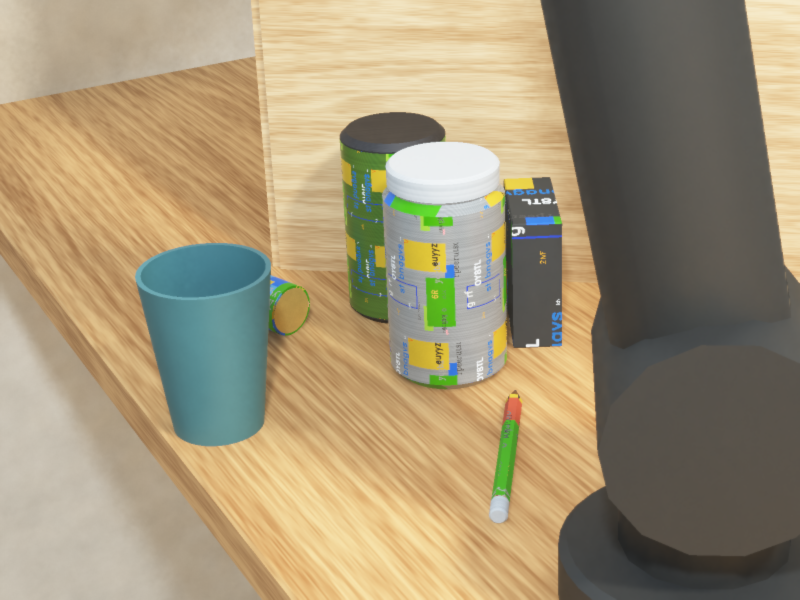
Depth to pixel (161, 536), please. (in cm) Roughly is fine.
172 cm.
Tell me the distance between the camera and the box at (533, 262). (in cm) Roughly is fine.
97 cm.
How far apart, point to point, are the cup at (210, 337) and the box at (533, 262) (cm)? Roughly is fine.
21 cm.
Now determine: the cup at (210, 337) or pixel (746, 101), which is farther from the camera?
The cup at (210, 337).
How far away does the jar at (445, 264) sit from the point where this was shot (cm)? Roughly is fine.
91 cm.
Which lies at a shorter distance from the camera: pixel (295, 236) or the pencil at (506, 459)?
The pencil at (506, 459).
